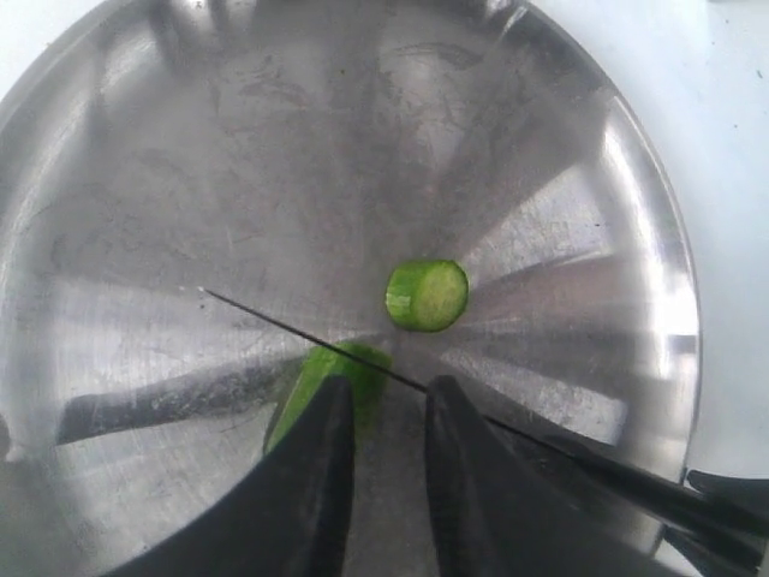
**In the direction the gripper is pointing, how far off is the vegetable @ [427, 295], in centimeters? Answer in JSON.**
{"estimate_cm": 6.1}

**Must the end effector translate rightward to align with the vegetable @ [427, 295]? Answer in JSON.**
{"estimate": true}

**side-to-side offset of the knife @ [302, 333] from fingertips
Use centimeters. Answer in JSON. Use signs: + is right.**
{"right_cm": -2.5}

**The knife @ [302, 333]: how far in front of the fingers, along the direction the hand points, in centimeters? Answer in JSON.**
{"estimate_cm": 5.2}

